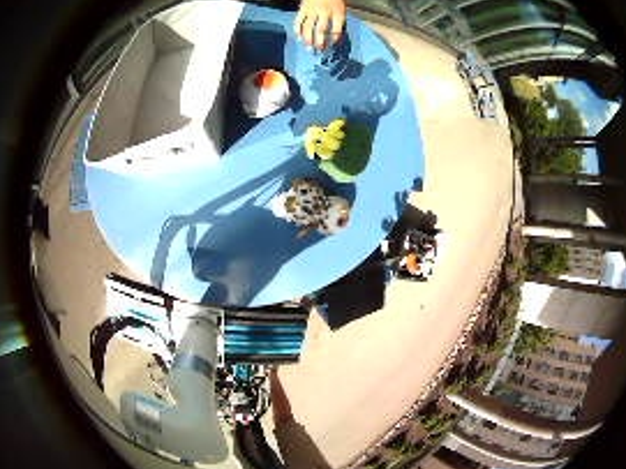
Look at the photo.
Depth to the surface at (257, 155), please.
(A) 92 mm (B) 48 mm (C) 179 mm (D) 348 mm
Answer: D
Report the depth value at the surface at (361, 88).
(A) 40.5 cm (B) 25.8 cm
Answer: A
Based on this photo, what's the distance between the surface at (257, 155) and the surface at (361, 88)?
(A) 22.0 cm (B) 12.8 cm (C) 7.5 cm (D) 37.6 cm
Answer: D
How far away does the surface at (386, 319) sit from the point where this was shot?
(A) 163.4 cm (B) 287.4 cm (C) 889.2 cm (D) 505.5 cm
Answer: A
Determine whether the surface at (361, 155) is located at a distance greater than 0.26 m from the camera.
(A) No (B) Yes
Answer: B
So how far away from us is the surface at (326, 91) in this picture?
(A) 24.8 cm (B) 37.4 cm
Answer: B
